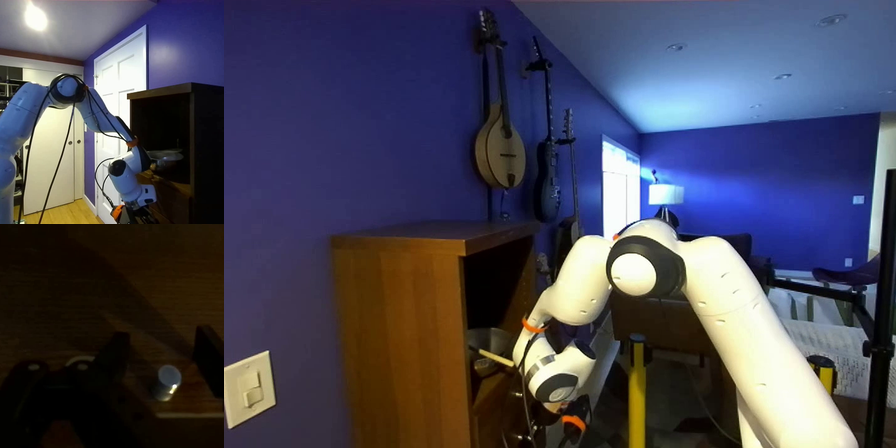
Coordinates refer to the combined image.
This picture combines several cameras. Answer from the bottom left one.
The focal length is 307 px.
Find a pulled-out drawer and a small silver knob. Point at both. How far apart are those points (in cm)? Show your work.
Pulled-out drawer: at (124, 258), depth ≈ 22.2 cm
Small silver knob: at (168, 378), depth ≈ 14.6 cm
Gap in the image plane ≈ 7.2 cm
Depth gap = 22.2 − 14.6 = 7.6 cm
Straight-line distance = √(gap in the image plane² + depth gap²) = √(7.2² + 7.6²) = 10.5 cm
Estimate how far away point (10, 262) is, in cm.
20.9
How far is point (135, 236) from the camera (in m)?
0.24
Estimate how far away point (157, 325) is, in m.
0.19
